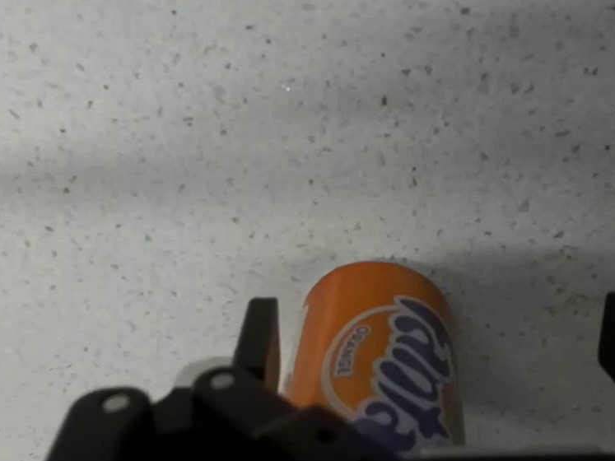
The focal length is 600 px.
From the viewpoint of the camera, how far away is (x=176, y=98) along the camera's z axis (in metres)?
0.193

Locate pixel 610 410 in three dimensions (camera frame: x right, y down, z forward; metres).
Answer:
(0.116, 0.069, 0.226)

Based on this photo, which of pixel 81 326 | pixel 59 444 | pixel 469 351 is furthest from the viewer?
pixel 81 326

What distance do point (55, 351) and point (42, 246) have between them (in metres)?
0.053

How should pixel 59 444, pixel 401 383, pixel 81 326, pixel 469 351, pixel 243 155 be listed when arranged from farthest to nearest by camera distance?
pixel 81 326 → pixel 469 351 → pixel 243 155 → pixel 401 383 → pixel 59 444

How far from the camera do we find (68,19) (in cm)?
18.6

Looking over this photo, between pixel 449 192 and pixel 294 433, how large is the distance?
0.119 m

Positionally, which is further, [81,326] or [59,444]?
[81,326]

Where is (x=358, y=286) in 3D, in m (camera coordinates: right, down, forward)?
(0.017, 0.018, 0.194)

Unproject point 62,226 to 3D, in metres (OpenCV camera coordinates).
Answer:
(-0.089, -0.001, 0.224)

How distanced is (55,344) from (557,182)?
0.206m

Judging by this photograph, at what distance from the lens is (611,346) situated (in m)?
0.153

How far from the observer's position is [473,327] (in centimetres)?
21.7

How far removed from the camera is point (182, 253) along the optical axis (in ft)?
0.727

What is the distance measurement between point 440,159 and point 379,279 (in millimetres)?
43

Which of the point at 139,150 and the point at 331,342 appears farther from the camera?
the point at 139,150

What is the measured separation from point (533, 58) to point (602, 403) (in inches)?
5.36

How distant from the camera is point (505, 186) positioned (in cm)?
18.9

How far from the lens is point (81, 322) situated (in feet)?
0.807

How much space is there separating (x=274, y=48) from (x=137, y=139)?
0.056 metres

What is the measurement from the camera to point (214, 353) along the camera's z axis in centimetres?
24.3

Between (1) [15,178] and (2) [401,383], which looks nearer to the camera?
(2) [401,383]

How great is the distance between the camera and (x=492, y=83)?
174 mm
